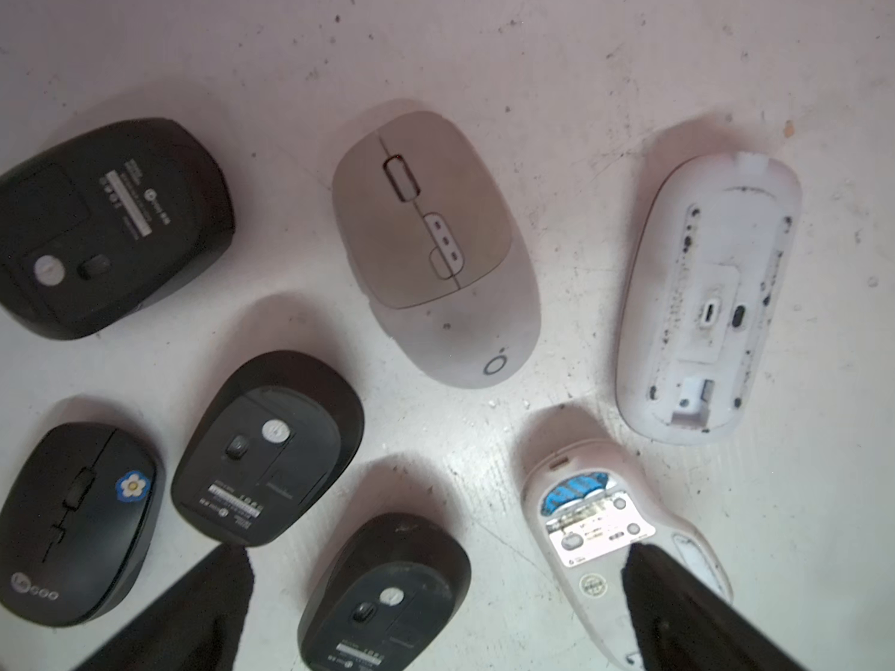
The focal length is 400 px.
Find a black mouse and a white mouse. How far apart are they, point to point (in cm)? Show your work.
Black mouse: at (386, 596), depth ≈ 17.6 cm
White mouse: at (587, 534), depth ≈ 17.7 cm
Difference in the image plane ≈ 9.2 cm
Depth difference = 17.7 - 17.6 = 0.1 cm
Distance = √(difference in the image plane² + depth difference²) = √(9.2² + 0.1²) = 9.2 cm
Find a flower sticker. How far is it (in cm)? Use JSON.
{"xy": [133, 486], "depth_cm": 17.9}
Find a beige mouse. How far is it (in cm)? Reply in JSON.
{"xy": [430, 247], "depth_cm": 15.3}
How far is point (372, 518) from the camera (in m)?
0.204
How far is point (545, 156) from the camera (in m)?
0.170
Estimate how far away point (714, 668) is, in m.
0.067
